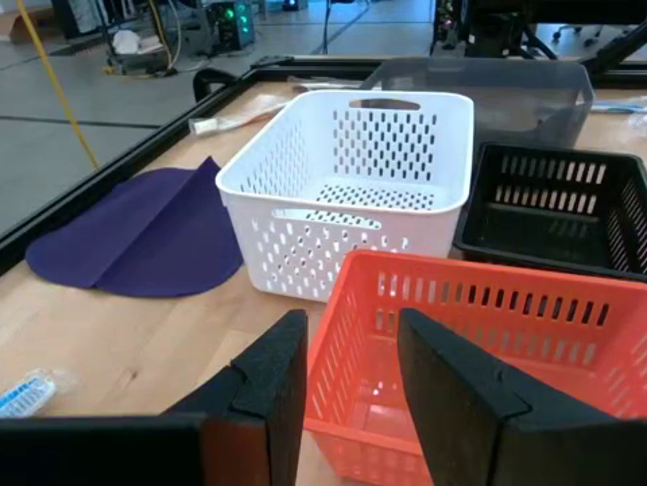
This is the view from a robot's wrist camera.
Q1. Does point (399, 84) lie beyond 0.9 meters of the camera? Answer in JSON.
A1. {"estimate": false}

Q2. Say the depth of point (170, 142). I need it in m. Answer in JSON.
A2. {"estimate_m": 0.529}

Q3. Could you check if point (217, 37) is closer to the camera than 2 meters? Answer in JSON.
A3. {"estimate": false}

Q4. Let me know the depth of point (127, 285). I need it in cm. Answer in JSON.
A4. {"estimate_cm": 31.4}

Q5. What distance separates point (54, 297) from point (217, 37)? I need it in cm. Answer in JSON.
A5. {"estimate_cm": 492.2}

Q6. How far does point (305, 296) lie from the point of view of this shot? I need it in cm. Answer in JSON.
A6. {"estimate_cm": 28.8}

